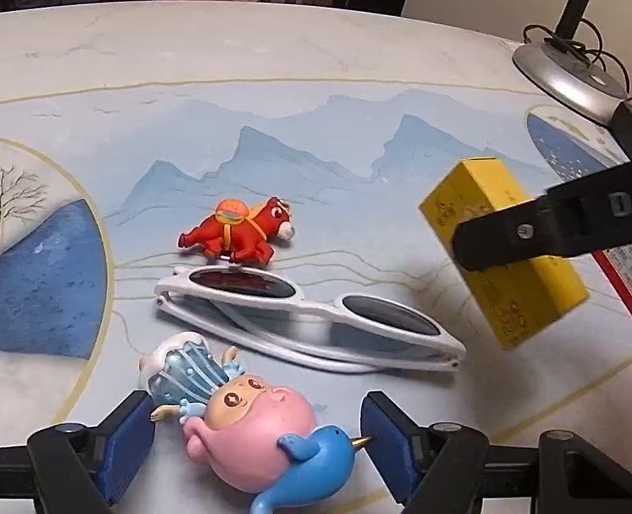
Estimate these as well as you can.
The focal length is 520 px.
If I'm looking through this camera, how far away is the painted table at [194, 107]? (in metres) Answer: 0.320
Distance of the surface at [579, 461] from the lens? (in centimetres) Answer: 8.2
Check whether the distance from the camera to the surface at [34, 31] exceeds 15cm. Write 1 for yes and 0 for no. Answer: 1
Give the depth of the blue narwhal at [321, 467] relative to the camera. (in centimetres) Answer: 12.5
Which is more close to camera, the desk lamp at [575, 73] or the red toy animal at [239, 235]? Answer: red toy animal
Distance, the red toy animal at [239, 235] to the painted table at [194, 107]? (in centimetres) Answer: 13.4
